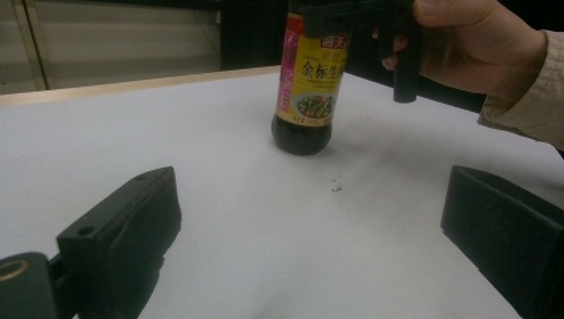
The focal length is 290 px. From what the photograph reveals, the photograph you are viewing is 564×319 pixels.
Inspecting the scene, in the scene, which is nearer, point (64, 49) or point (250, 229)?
point (250, 229)

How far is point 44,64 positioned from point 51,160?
1.300 meters

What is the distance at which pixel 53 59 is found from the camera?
1207 mm

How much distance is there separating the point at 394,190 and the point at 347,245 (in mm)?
98

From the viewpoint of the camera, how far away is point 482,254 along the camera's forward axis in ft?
0.259

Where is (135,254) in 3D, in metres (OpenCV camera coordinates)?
(-0.034, 0.022, 0.067)

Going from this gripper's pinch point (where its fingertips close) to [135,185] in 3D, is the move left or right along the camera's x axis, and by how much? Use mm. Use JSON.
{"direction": "left", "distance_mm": 49}

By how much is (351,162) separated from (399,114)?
0.710ft

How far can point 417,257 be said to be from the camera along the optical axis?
0.205 meters

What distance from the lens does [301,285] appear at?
172 millimetres

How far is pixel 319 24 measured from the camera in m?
0.226

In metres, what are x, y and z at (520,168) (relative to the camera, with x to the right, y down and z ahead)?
(0.301, 0.011, 0.361)

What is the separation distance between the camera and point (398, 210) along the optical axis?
24.9 cm

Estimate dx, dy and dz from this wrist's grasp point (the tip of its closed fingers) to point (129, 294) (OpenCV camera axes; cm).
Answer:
(-4.4, 2.3, -4.8)

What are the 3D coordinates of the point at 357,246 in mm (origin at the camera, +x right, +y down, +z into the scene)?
(54, 62, 206)

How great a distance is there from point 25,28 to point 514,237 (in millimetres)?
1549

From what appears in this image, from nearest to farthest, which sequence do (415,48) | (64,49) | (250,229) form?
1. (250,229)
2. (415,48)
3. (64,49)

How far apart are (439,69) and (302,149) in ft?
0.504

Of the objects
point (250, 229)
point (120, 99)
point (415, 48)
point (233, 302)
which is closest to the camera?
point (233, 302)

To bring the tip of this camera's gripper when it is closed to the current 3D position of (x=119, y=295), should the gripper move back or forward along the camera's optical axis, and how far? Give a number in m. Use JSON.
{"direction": "back", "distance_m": 0.052}

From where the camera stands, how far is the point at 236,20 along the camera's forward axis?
1.529 metres

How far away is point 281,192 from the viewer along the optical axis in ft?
0.818

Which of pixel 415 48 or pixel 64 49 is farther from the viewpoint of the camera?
pixel 64 49

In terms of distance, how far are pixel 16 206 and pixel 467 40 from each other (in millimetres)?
360

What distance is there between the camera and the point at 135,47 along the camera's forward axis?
145.9 cm

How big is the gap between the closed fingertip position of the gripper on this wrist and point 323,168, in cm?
18.2
